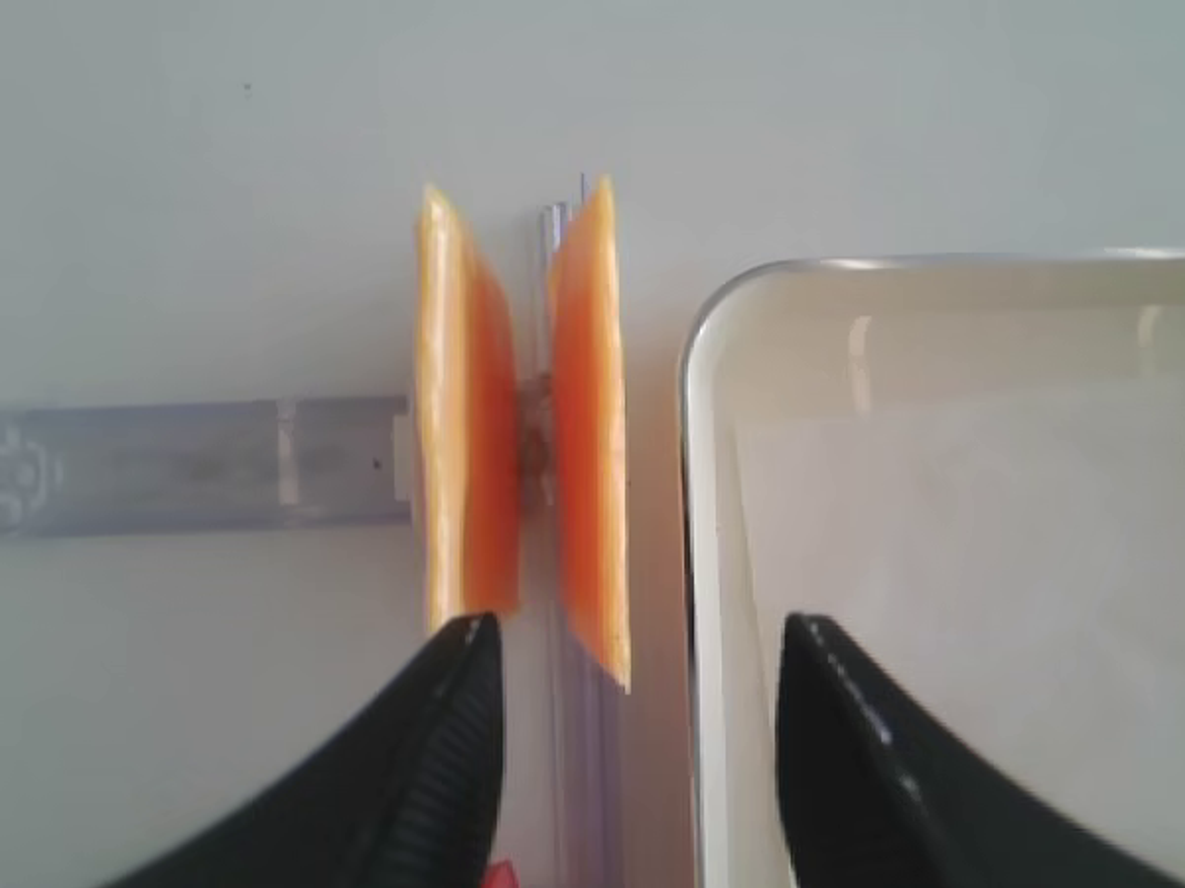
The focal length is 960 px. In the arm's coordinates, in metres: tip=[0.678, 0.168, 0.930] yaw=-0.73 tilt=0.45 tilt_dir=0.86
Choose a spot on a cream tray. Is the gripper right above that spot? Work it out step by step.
Cream tray: pixel (710, 594)
Going straight down, the gripper lands at: (639, 605)
Offset right in the picture: about 0.019 m
Offset up in the picture: about -0.007 m
Picture right, in the arm's axes = (cos(yaw), sin(yaw)) = (cos(-0.73), sin(-0.73)) = (0.745, -0.667)
Picture up, in the arm's axes = (-sin(yaw), cos(yaw)) = (0.667, 0.745)
Move = offset right * picture right + offset up * picture up = 0.019 * (0.745, -0.667) + (-0.007) * (0.667, 0.745) = (0.009, -0.018) m
New position = tip + move = (0.678, 0.168) + (0.009, -0.018) = (0.687, 0.150) m
Distance to move = sqrt(0.009^2 + (-0.018)^2) = 0.02012 m
Lined up (within 0.02 m)? 0.02012 >= 0.02, so no
